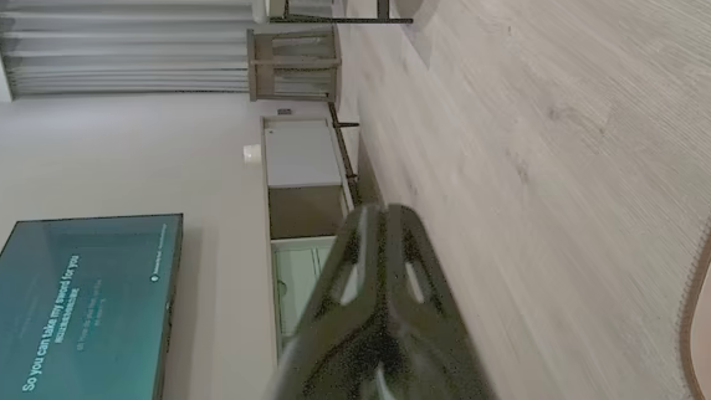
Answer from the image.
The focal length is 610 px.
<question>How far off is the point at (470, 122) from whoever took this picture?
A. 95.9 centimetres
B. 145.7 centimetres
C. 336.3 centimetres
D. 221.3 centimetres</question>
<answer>B</answer>
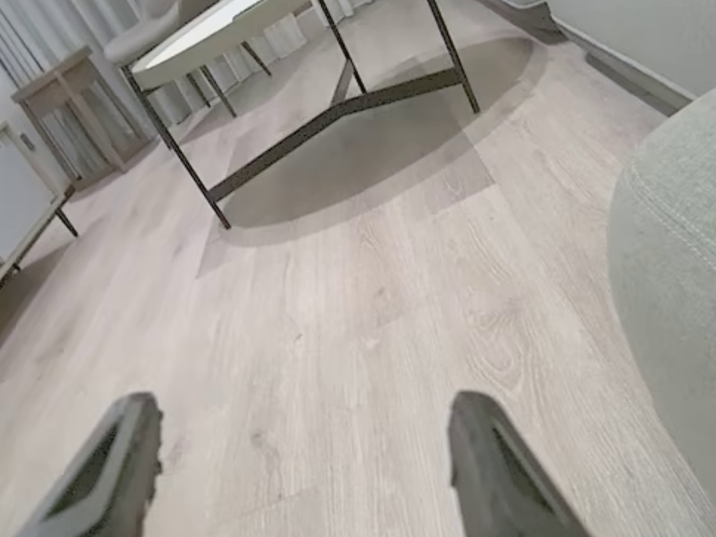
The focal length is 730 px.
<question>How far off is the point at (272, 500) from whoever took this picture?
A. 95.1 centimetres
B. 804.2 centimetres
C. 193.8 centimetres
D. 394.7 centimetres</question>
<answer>A</answer>
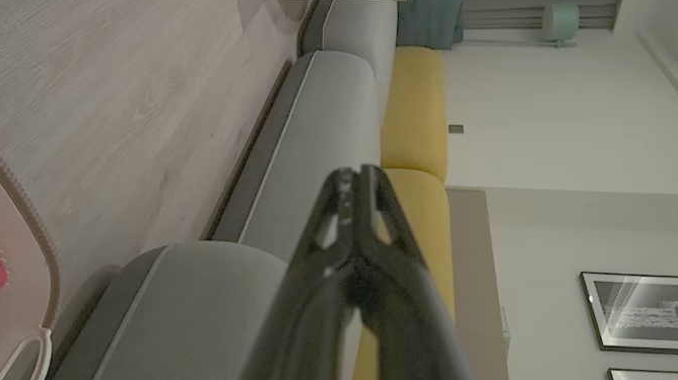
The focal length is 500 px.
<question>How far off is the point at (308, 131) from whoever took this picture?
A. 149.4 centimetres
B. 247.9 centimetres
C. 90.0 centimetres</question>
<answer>A</answer>
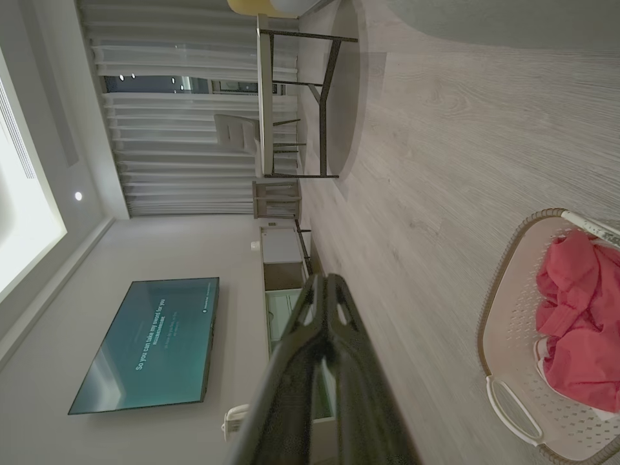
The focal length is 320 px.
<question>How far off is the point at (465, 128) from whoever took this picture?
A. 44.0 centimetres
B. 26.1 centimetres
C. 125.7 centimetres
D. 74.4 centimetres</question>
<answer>D</answer>
